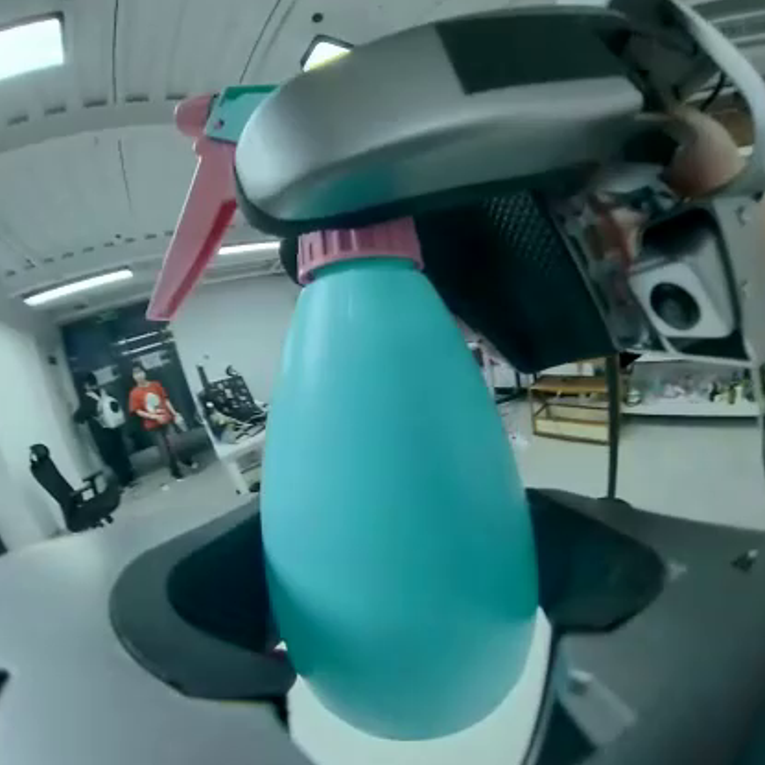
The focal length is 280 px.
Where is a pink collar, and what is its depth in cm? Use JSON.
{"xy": [356, 249], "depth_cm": 8.0}
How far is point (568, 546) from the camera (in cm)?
6.4
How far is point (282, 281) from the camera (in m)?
5.344
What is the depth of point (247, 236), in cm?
335.0
